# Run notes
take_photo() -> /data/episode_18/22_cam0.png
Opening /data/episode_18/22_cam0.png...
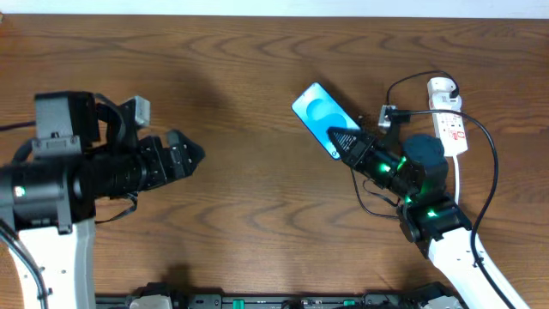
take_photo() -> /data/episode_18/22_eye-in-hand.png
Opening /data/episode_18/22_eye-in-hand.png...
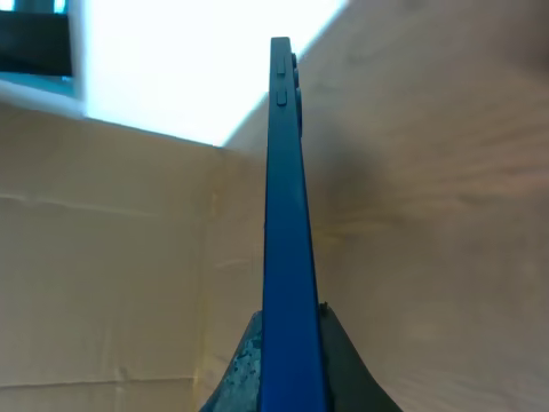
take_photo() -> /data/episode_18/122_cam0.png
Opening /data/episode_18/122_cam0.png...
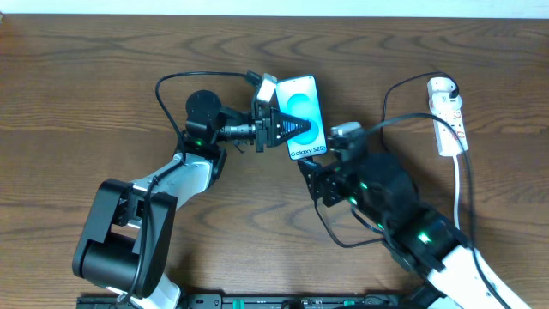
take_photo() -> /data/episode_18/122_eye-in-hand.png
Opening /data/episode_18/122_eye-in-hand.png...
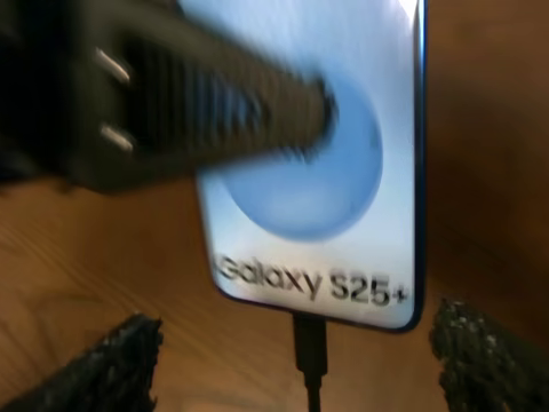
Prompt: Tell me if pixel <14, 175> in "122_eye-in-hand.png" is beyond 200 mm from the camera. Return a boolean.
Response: false

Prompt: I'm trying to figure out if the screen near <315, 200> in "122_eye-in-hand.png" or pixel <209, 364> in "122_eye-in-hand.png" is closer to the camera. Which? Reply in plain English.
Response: Should be the screen near <315, 200> in "122_eye-in-hand.png".

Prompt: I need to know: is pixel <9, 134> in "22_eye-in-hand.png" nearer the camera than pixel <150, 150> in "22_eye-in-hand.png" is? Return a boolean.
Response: true

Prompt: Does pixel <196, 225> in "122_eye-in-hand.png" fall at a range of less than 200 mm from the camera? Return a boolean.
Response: false

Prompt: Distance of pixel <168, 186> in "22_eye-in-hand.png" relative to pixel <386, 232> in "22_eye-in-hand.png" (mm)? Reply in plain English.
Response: Close to 671 mm.

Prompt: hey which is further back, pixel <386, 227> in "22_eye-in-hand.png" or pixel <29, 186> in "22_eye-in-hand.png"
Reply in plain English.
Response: That's pixel <29, 186> in "22_eye-in-hand.png".

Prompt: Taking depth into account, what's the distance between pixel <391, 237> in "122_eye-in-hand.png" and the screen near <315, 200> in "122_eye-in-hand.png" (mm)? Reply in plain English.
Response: Roughly 23 mm in a straight line.

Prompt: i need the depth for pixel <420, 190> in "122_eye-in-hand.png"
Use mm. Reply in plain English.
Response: 92 mm or so.

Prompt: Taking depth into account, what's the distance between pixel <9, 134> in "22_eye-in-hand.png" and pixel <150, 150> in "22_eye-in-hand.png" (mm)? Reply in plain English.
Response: Roughly 288 mm in a straight line.

